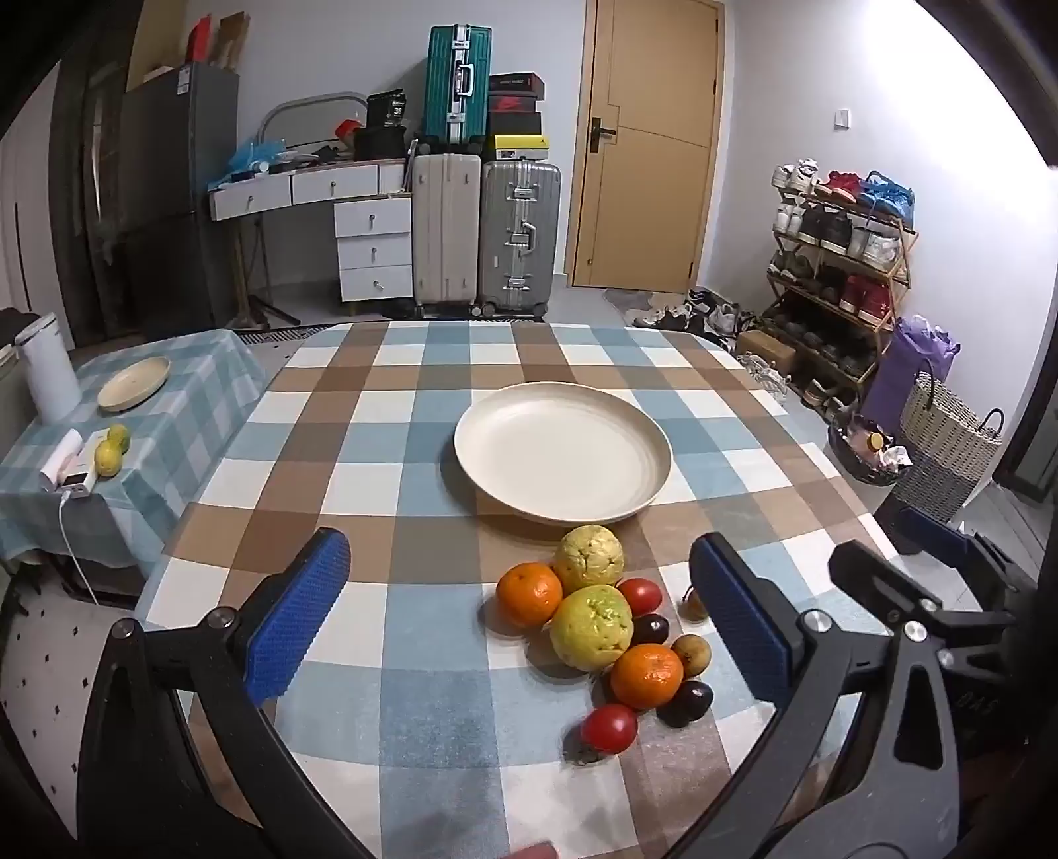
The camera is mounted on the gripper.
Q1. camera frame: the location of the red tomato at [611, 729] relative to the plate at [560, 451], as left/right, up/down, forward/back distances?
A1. 1.0 cm to the right, 14.6 cm down, 25.7 cm back.

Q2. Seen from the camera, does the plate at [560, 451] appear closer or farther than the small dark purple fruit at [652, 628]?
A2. Farther.

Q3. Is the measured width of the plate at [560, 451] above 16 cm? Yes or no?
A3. Yes.

